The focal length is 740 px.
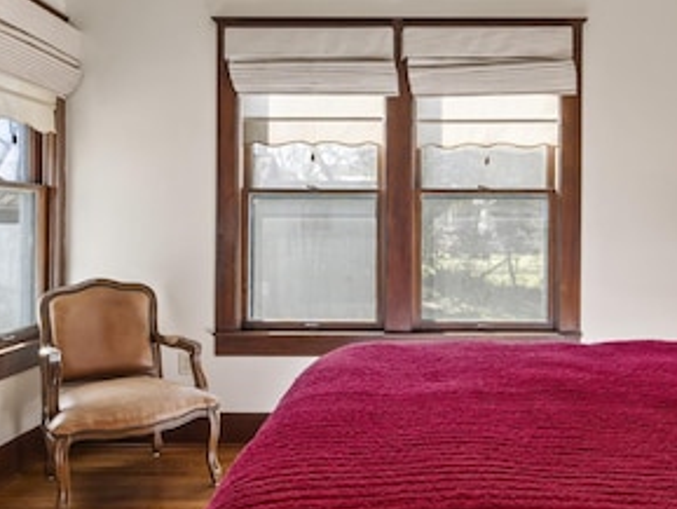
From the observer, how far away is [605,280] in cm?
393

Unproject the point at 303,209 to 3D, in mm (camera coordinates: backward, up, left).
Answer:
(-4162, 250, 185)

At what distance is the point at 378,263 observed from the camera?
4.12 metres

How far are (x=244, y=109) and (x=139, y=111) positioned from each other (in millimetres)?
569

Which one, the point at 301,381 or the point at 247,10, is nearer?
the point at 301,381

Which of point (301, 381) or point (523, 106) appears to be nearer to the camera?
point (301, 381)

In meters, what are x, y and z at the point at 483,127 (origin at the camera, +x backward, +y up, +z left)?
(-4.03, 0.70, -0.81)

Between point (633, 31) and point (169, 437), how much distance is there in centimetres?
339

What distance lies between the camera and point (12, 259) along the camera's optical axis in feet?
12.7

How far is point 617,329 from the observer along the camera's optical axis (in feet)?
12.9

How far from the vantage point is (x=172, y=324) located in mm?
4161

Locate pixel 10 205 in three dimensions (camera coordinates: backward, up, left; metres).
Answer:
(-3.84, 0.25, 1.62)

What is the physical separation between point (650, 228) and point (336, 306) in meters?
1.79

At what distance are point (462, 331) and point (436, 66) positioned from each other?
1.45 meters

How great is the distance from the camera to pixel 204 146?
4112mm

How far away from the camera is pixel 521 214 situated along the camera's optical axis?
158 inches

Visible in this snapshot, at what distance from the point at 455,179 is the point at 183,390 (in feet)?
5.95

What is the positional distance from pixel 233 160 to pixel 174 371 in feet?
3.91

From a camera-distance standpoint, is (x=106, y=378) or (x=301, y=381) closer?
(x=301, y=381)

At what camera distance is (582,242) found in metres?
3.95

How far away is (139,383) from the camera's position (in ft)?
11.6
